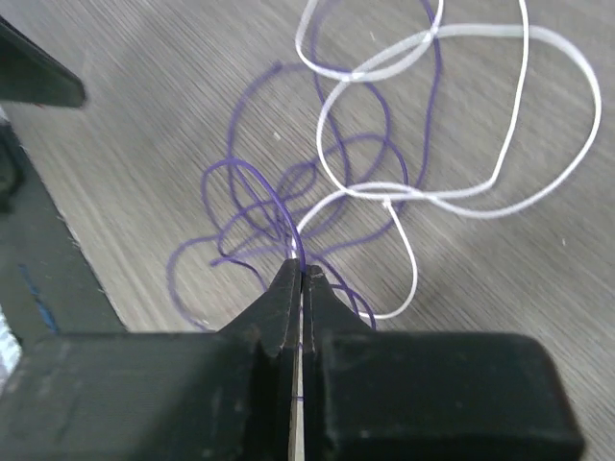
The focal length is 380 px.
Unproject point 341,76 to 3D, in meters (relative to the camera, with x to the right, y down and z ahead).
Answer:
(0.019, -0.088, 0.216)

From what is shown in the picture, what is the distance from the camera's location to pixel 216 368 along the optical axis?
0.033 m

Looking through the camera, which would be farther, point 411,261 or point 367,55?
point 367,55

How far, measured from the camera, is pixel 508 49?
181 millimetres

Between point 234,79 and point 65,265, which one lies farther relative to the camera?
point 65,265

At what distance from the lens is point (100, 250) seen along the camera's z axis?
0.284 meters

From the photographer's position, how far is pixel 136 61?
0.286m

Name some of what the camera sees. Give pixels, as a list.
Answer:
- purple cable [240, 172]
- white cable [500, 172]

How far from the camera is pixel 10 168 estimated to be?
1.080ft

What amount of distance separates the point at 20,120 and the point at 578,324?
445 mm

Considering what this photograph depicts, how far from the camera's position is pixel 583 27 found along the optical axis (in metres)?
0.169

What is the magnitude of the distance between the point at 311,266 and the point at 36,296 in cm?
28.3

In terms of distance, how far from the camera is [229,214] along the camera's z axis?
0.783 feet

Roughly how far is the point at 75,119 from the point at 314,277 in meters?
0.291

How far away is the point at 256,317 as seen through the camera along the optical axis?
0.090 m

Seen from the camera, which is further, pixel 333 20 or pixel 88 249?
pixel 88 249

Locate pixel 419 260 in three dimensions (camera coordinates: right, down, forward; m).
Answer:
(0.056, 0.016, 0.189)

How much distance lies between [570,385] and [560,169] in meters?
0.094
